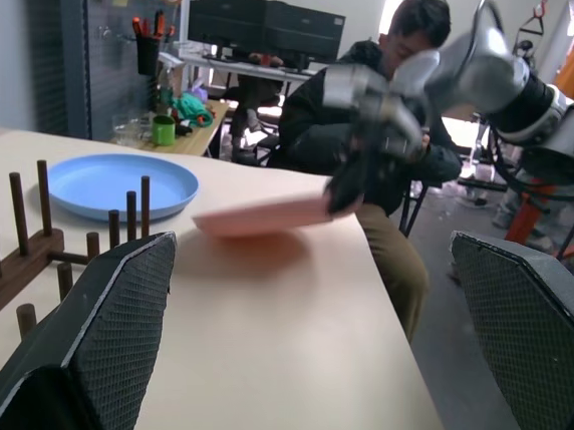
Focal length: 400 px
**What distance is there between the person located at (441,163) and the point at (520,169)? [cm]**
Straight line: 60.1 cm.

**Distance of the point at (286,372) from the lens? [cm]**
About 30.4 cm.

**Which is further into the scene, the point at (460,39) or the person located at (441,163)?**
The person located at (441,163).

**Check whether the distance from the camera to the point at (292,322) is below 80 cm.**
Yep

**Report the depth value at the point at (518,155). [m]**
I'd estimate 0.451 m.

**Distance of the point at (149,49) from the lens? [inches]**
Close to 50.7 in.

